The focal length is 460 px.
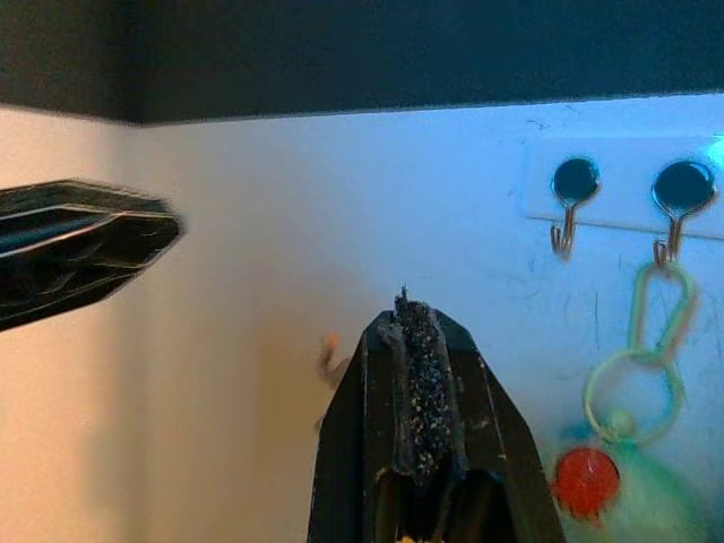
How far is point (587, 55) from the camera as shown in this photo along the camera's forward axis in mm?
172

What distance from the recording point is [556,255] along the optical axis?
0.188 metres

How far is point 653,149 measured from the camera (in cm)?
16.1

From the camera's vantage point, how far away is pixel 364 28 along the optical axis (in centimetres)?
23.5

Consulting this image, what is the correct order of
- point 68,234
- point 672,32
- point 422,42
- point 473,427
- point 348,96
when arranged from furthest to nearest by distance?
point 348,96, point 422,42, point 672,32, point 68,234, point 473,427

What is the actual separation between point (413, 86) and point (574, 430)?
0.170 metres

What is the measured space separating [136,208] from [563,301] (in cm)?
16.0

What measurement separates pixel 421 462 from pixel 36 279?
90mm

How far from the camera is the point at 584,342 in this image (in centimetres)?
18.4

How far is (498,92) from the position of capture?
0.196 metres

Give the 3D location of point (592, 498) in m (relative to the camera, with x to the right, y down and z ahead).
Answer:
(0.085, 0.086, 0.169)

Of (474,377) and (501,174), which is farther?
(501,174)

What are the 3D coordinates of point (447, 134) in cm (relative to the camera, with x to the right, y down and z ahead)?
(4.0, -6.1, 21.2)

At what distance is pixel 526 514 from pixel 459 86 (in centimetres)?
18.5

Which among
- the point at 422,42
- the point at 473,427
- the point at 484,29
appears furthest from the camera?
the point at 422,42

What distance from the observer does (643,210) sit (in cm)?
16.6

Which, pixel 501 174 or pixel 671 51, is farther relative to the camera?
pixel 501 174

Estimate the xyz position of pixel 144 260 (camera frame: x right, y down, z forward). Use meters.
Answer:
(-0.056, -0.001, 0.118)

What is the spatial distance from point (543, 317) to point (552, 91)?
92 mm

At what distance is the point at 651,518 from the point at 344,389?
0.154m

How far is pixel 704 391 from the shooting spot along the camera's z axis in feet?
0.530

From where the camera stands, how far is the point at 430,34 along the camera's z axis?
0.696ft

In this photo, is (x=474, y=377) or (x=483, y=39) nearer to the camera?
(x=474, y=377)
